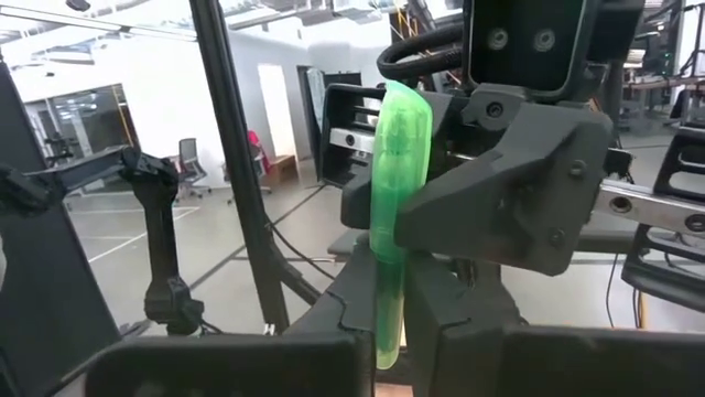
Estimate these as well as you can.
Estimate how far the spot at column 422, row 169 lies from the single green marker seen at column 389, row 221 in the physical scene. Use millimeters. A rough figure will do.

They're about 16 mm apart.

Is distance camera to the single green marker seen at column 389, row 221 smaller than 45 mm? Write 1 for yes and 0 for no.

0

Estimate the distance between the camera and the spot at column 139, row 283. Use millimeters. A rough figure will do.

Around 2993 mm.

Is the spot at column 422, row 169 in front of the spot at column 45, row 269, as seen from the camera? Write 1 for yes and 0 for no.

1

